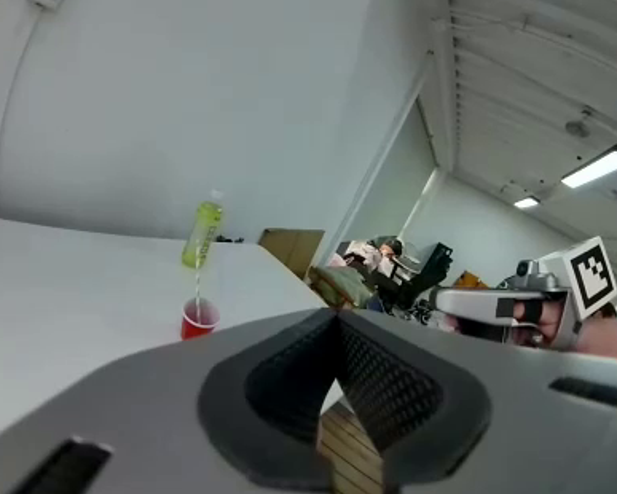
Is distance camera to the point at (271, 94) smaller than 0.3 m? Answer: Nope
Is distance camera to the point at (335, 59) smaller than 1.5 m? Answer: Yep
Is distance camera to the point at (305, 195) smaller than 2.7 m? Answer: Yep
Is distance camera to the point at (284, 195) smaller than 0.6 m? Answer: Nope
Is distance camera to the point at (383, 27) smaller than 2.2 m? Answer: Yep
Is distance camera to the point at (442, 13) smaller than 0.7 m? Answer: Nope
